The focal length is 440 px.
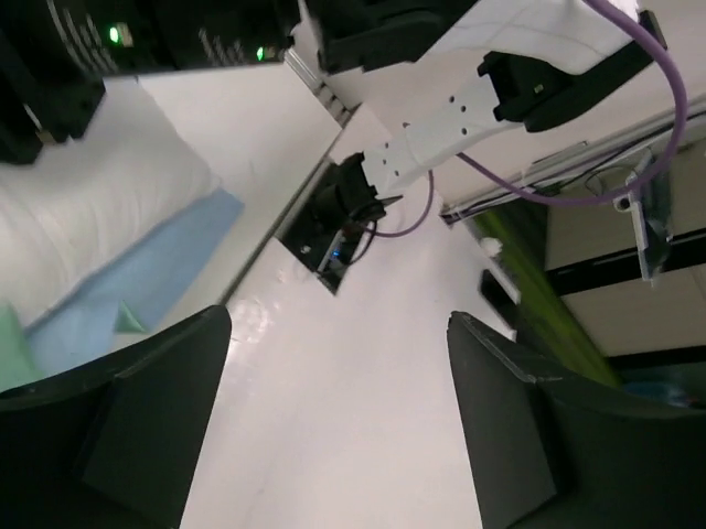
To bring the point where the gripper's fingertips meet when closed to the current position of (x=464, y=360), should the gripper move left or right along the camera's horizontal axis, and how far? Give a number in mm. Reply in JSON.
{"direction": "right", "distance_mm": 39}

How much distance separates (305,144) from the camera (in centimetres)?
70.2

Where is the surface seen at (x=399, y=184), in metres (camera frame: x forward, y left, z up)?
(0.540, -0.058, 0.105)

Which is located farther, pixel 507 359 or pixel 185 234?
pixel 185 234

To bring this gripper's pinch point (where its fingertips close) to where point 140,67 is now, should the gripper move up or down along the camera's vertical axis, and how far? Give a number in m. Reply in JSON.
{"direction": "up", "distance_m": 0.107}

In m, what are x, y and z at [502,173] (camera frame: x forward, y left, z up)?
(0.856, -0.296, 0.188)

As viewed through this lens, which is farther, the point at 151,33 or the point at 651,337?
the point at 651,337

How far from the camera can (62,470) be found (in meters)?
0.066

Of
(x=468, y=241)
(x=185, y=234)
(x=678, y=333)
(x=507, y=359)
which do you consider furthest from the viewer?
(x=678, y=333)

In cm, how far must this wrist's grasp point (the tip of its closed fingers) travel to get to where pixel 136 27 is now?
14.6

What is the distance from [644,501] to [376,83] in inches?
32.73

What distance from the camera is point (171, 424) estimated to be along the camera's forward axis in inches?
4.10

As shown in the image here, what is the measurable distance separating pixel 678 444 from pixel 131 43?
0.220 m

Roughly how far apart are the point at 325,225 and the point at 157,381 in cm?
56.5

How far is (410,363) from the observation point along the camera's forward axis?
723 millimetres

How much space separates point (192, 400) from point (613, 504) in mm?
99

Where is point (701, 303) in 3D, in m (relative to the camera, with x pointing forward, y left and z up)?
(2.974, -2.415, -0.243)

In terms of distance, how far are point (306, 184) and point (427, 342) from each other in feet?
1.134

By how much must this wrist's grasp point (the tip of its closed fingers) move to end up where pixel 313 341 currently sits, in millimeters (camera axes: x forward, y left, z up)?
(446, 48, -83)

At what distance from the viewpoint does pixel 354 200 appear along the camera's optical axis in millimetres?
578

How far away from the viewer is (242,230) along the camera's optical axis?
569 mm

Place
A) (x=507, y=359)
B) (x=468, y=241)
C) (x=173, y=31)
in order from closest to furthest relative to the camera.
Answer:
(x=507, y=359)
(x=173, y=31)
(x=468, y=241)

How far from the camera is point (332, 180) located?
0.710m

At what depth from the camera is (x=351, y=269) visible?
68.7 cm

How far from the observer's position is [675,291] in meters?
3.011

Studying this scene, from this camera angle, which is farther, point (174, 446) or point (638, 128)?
point (638, 128)

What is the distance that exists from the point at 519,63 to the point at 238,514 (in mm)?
523
